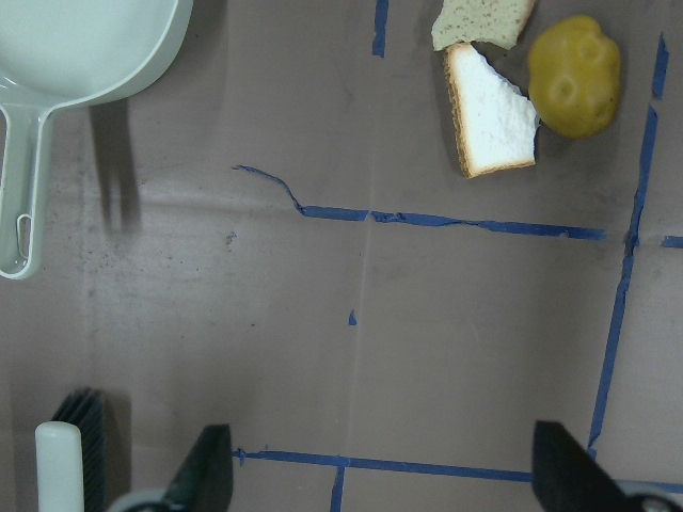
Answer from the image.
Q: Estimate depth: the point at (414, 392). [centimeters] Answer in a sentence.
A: Along the camera's viewing axis, the point at (414, 392) is 46.7 cm out.
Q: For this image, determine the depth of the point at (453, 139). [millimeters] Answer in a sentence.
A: The depth of the point at (453, 139) is 428 mm.
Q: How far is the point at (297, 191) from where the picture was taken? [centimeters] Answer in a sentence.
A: The point at (297, 191) sits 43.8 cm from the camera.
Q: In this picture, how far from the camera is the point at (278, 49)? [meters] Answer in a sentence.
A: The estimated depth of the point at (278, 49) from the camera is 0.419 m.
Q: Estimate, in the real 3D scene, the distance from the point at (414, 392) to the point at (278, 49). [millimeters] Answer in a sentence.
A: The Euclidean distance from the point at (414, 392) to the point at (278, 49) measures 330 mm.
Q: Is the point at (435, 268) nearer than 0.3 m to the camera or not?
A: nope
